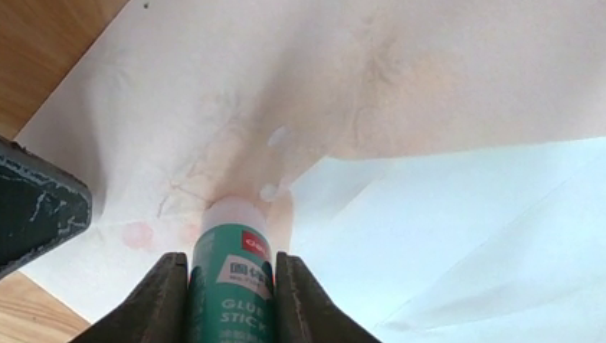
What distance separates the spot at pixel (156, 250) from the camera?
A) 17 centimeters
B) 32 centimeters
A
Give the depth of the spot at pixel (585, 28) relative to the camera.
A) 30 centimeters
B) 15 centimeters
B
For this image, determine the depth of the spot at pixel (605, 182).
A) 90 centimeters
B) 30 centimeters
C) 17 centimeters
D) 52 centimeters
C
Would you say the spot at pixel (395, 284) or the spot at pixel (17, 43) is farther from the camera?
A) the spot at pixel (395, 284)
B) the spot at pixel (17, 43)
A
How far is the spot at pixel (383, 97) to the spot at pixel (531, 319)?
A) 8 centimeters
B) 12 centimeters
A
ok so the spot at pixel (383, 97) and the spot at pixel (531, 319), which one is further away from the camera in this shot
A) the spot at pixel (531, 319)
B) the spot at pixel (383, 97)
A
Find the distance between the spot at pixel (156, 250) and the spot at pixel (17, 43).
7 centimeters.
